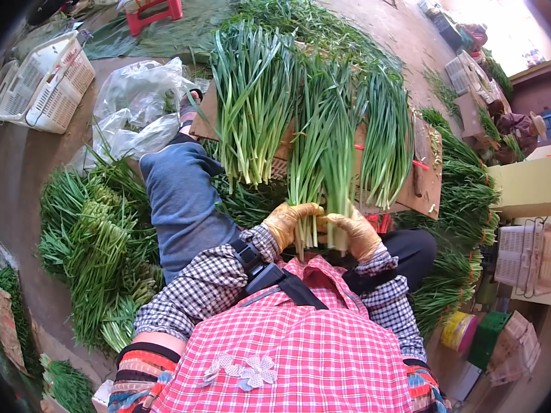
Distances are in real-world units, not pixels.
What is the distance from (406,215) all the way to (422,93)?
3.415 ft

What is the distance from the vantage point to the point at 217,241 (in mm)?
368

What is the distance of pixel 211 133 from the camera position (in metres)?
0.412

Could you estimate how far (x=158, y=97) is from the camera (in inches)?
27.64

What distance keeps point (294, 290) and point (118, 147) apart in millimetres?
723

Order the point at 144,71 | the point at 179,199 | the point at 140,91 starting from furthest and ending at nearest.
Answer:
1. the point at 140,91
2. the point at 144,71
3. the point at 179,199

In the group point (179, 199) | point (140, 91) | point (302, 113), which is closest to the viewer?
point (179, 199)

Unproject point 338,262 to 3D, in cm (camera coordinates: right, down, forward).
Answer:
(21.9, 19.3, 69.2)

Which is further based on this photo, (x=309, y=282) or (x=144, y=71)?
(x=144, y=71)

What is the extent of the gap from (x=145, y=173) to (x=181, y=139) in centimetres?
20.4

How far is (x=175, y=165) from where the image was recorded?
0.332 m

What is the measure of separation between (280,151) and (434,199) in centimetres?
54.9

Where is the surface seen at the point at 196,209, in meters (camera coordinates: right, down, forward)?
(-0.138, 0.005, 0.352)

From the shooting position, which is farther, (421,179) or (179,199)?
(421,179)

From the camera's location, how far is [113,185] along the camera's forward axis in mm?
607

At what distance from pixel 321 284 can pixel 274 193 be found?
0.259 m

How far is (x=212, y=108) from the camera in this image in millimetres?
414

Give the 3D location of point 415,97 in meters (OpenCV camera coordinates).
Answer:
(1.027, -0.827, 1.156)

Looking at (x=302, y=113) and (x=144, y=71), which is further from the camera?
(x=144, y=71)

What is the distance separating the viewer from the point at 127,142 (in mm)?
579

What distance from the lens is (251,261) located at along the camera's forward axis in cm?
33.4

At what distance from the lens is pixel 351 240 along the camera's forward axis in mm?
380

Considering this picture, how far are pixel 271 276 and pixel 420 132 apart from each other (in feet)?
2.147
